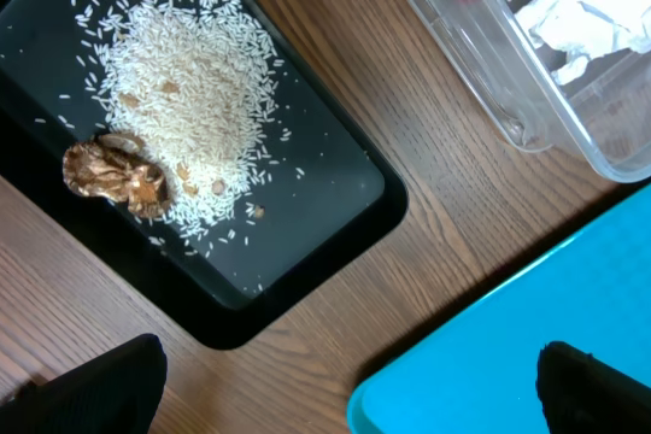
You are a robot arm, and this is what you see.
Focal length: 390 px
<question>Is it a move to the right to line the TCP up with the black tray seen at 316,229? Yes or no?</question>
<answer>No</answer>
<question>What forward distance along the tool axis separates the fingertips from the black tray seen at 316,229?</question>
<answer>195 mm</answer>
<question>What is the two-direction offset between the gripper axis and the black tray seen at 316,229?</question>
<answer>Left: 29 mm, then down: 67 mm</answer>
